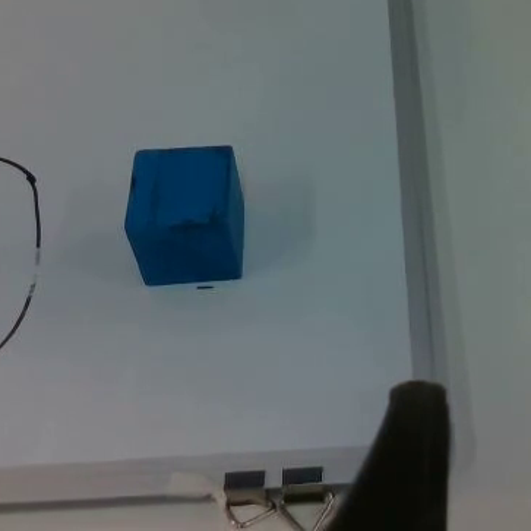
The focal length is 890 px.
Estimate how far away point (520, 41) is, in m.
0.578
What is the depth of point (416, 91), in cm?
54.4
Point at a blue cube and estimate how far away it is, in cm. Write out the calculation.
Pixel: (183, 224)
Endpoints: (181, 148), (187, 282)
Size in pixels = √((187 − 181)² + (282 − 148)²) = 134 px
Physical size ≈ 6.7 cm
Distance from the camera = focal length × physical size / size in pixels = 890 × 6.7 / 134 = 44.5 cm
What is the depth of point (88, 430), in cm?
40.4
